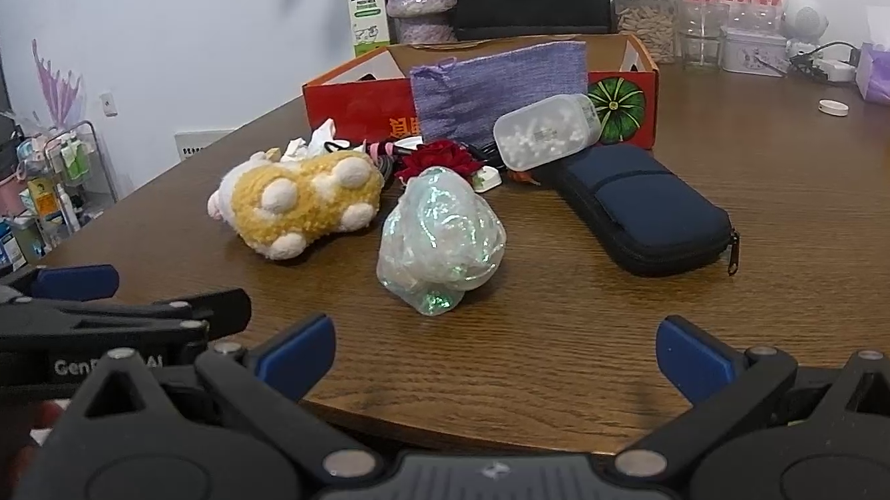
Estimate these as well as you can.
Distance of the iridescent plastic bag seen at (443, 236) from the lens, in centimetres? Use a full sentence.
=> Relative to the camera, the iridescent plastic bag seen at (443, 236) sits at a depth of 23 centimetres.
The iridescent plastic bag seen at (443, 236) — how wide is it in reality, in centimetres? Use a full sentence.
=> To grasp the iridescent plastic bag seen at (443, 236), the gripper must open about 6 centimetres.
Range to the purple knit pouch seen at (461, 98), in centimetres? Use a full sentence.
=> The camera is separated from the purple knit pouch seen at (461, 98) by 38 centimetres.
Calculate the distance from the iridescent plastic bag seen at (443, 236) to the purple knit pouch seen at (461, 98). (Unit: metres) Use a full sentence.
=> The 3D distance between the iridescent plastic bag seen at (443, 236) and the purple knit pouch seen at (461, 98) comes to 0.18 metres.
